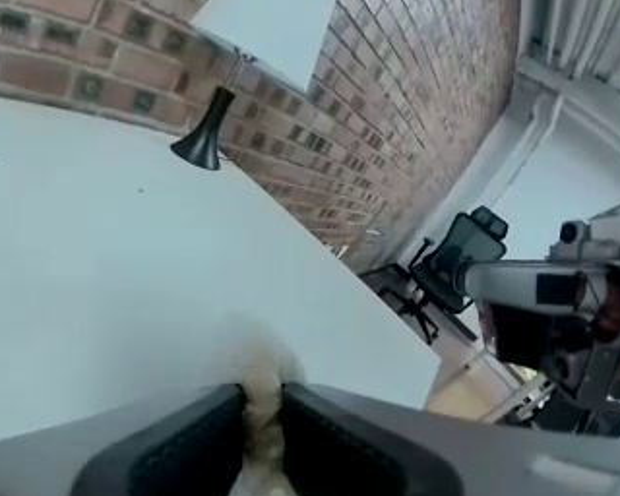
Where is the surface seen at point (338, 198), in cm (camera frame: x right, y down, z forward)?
(12.5, -21.4, 128.0)

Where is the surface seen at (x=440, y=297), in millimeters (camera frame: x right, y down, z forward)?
(1077, 401, 2374)

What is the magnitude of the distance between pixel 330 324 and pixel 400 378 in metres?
0.098

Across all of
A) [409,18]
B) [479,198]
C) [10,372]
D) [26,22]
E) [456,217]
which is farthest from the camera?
[479,198]

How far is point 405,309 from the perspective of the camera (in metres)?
2.659

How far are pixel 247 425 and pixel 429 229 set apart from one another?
11.470 ft

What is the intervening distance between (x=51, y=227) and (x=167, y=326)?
0.405ft

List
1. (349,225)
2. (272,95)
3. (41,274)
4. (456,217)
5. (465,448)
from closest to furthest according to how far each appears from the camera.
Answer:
(465,448), (41,274), (272,95), (349,225), (456,217)

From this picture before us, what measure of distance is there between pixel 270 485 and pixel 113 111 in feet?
1.819

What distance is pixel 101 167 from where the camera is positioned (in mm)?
278

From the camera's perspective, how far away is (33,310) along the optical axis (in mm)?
120

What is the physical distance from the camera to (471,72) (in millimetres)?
1466

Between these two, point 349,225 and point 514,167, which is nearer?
point 349,225

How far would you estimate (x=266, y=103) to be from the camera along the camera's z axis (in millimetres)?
651

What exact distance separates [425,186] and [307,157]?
1.630 metres

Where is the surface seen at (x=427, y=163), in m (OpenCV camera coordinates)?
(0.795, -0.555, 1.916)

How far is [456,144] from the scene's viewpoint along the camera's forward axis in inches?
84.09

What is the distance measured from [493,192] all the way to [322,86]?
2838 millimetres

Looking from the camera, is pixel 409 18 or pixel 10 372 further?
pixel 409 18

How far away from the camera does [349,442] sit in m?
0.072

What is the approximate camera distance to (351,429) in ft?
0.243

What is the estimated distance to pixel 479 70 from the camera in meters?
1.548

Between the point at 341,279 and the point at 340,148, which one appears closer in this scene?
the point at 341,279
